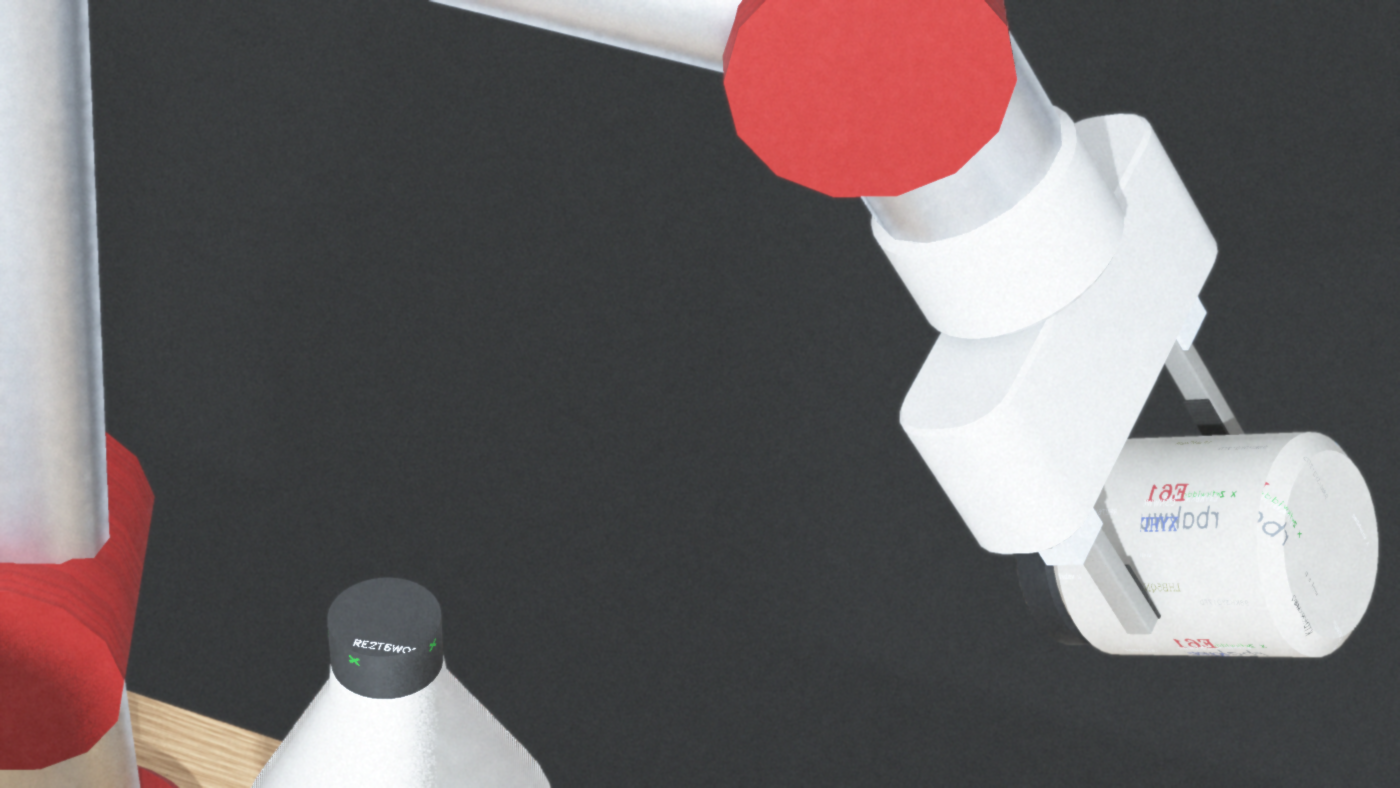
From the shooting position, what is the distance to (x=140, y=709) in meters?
1.25

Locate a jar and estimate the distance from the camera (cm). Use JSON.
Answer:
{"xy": [1223, 549], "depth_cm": 101.0}

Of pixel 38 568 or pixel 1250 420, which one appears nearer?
pixel 38 568

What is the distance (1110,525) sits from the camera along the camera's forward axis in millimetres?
1039

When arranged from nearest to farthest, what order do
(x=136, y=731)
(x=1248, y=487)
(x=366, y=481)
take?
(x=1248, y=487) < (x=136, y=731) < (x=366, y=481)

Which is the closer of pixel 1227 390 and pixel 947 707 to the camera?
pixel 947 707

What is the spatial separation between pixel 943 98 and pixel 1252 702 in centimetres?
127.8

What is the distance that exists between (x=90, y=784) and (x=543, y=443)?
1.23 m

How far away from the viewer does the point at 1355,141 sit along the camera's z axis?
2603 millimetres

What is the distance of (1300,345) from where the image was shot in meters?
2.40

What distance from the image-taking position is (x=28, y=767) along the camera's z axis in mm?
1051

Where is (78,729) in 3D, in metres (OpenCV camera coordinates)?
(-0.201, 0.109, 1.040)

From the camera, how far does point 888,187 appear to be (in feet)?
3.03

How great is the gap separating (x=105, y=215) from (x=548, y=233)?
0.35 meters

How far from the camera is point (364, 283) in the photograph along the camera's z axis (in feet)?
8.02

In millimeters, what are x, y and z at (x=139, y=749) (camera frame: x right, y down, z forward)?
(-216, 137, 1235)

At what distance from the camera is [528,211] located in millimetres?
2516
